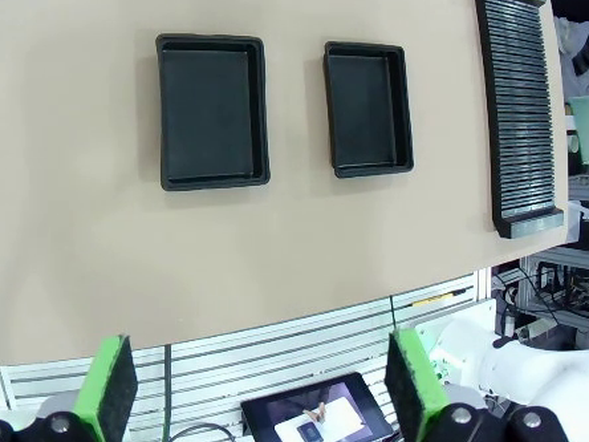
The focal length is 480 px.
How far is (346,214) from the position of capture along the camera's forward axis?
2.280 ft

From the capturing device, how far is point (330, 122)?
2.118 ft

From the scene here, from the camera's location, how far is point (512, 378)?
79.7 centimetres

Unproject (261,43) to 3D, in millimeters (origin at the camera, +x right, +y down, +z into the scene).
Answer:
(-40, -228, 582)

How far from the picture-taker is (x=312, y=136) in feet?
2.16

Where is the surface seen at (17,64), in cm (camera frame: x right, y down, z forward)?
(-32.8, -18.4, 47.9)

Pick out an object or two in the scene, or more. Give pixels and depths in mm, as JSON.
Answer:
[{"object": "long black ribbed rack", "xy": [519, 105], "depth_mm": 812}]

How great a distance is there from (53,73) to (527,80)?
2.656 feet

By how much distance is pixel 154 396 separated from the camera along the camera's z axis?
73.6 centimetres

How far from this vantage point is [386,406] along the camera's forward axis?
0.95 metres

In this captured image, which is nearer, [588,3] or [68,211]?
[68,211]

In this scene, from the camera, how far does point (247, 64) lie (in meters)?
0.60

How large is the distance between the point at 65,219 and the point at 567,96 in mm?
2593

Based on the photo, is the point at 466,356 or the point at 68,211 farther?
the point at 466,356

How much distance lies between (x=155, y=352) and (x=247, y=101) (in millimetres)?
412

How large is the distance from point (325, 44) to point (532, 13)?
0.51 meters

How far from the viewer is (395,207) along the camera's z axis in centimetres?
73.3

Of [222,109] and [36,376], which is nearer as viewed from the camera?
[222,109]
